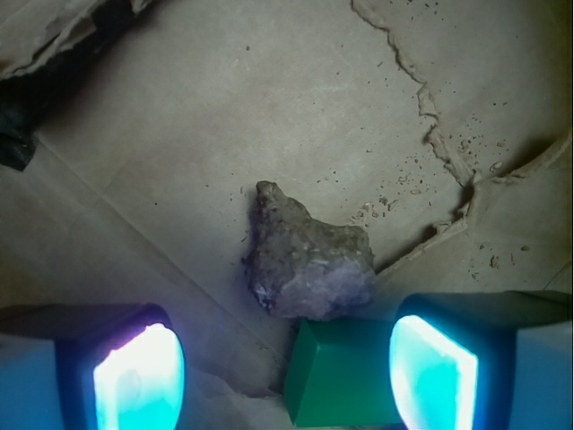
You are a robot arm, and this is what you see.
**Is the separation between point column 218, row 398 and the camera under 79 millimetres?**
No.

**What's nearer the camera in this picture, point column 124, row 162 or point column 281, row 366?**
Looks like point column 124, row 162.

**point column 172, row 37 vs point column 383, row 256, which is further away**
Farther: point column 383, row 256

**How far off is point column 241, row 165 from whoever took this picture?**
Approximately 94 millimetres.

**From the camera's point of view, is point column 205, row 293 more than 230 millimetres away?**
No.

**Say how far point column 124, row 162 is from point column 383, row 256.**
Roughly 93 millimetres in a straight line.

